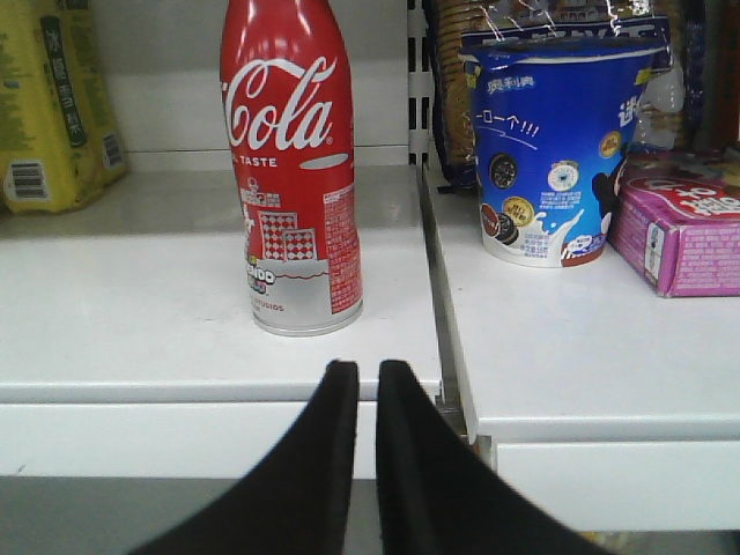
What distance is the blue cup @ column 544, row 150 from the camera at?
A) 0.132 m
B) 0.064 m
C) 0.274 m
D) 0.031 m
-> C) 0.274 m
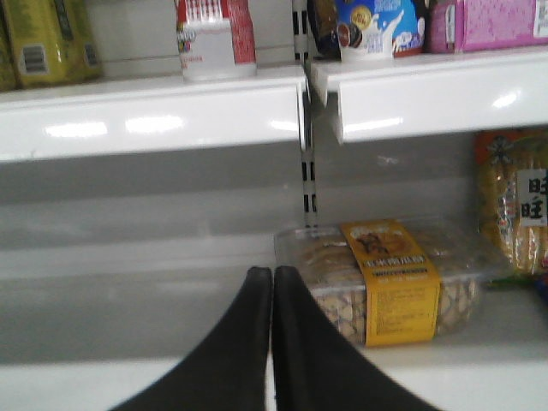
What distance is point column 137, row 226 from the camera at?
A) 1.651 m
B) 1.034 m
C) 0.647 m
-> C) 0.647 m
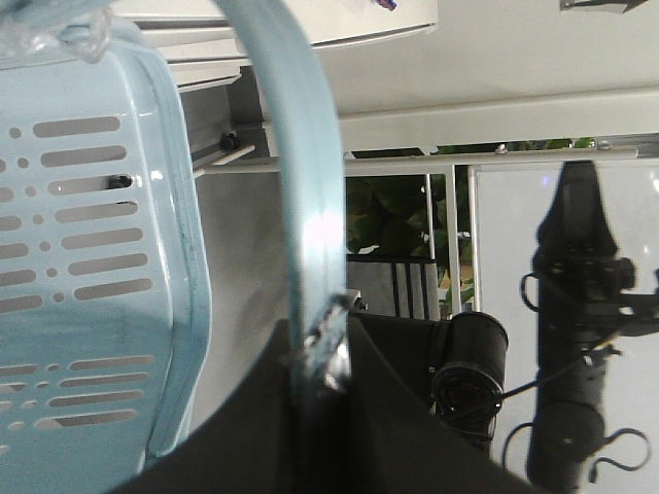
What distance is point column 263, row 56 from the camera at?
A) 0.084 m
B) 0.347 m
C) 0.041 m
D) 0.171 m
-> A) 0.084 m
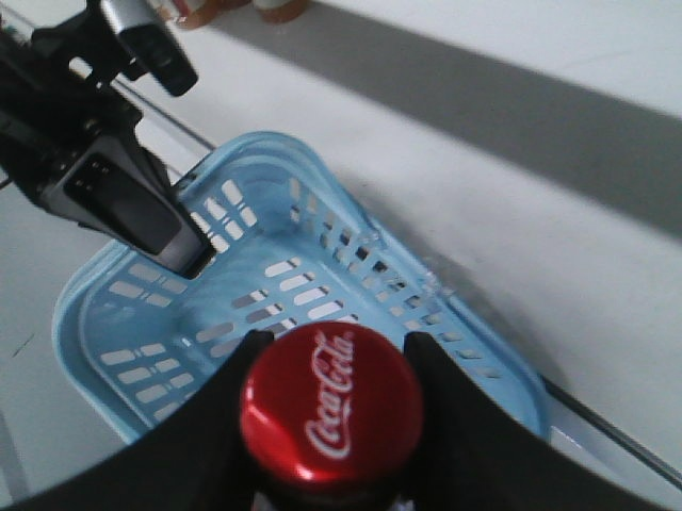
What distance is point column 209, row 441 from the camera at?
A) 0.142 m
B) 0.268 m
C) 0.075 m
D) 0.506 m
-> C) 0.075 m
